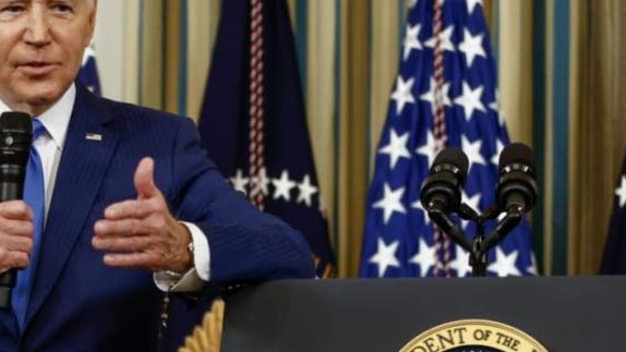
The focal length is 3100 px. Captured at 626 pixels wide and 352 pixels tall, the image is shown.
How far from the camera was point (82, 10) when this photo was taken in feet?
17.4

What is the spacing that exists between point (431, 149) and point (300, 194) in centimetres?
55

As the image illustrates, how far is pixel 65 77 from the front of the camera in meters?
5.29

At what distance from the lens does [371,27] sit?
1133cm

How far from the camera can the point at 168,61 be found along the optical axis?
444 inches

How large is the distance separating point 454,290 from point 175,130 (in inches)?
45.0

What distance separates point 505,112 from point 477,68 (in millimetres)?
542

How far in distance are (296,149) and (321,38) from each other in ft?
2.28

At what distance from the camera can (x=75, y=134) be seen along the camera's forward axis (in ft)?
17.3

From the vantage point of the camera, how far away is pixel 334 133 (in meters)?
11.2

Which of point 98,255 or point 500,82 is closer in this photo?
point 98,255

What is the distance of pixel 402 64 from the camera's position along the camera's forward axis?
10474mm

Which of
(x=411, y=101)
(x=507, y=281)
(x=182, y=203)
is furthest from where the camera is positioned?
(x=411, y=101)

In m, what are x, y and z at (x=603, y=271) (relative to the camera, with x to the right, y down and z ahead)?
(0.96, 0.32, 10.28)

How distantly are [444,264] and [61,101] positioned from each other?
16.0 feet

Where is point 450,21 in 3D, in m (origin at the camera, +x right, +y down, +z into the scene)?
(0.46, -0.52, 10.37)

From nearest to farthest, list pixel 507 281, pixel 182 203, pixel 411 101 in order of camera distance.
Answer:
pixel 507 281
pixel 182 203
pixel 411 101

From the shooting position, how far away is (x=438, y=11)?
10.4 m

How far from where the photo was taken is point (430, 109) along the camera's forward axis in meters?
10.3

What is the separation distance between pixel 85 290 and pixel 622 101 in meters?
6.02

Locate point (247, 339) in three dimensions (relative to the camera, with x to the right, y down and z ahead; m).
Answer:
(-0.10, 0.25, 4.74)

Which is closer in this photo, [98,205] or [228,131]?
[98,205]

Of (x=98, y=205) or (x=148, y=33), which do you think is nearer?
(x=98, y=205)
